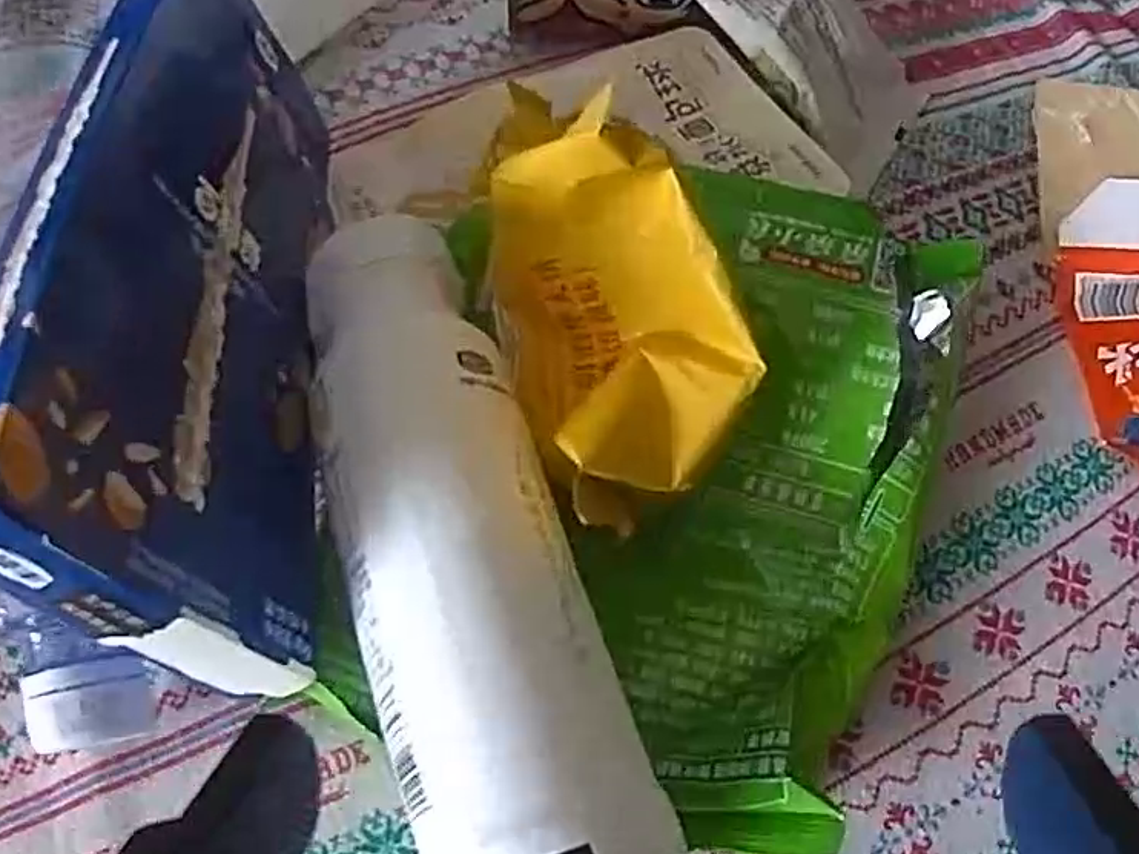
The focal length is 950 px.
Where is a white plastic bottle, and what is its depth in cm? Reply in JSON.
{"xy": [531, 794], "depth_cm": 15.6}
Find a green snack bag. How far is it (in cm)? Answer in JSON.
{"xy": [754, 599], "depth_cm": 22.0}
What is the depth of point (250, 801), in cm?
8.9
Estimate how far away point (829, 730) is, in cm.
21.5
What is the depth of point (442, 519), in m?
0.180
